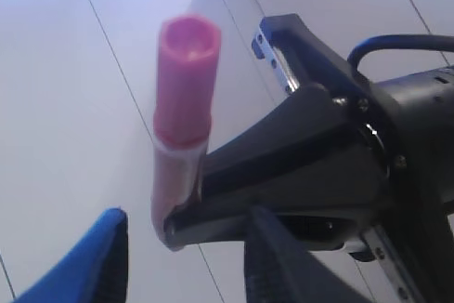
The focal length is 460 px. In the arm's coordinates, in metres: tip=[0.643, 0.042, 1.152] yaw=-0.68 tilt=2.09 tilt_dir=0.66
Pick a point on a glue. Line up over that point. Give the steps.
Glue: pixel (184, 85)
Where the gripper would land: (185, 241)
Error right in the picture ≈ 0.011 m
Error up in the picture ≈ -0.044 m, after correcting for the viewing angle (in raw pixels, the point is above the landing spot)
Picture right, in the arm's axes = (cos(yaw), sin(yaw)) = (cos(-0.68), sin(-0.68)) = (0.778, -0.629)
Picture up, in the arm's axes = (-sin(yaw), cos(yaw)) = (0.629, 0.778)
Move = error right * picture right + error up * picture up = 0.011 * (0.778, -0.629) + (-0.044) * (0.629, 0.778) = (-0.019, -0.041) m
Goal = tip + move = (0.643, 0.042) + (-0.019, -0.041) = (0.624, 0.001) m
Length of the move = sqrt((-0.019)^2 + (-0.041)^2) = 0.045 m
Lined up to begin with (within 0.02 m)? 0.045 >= 0.02, so no
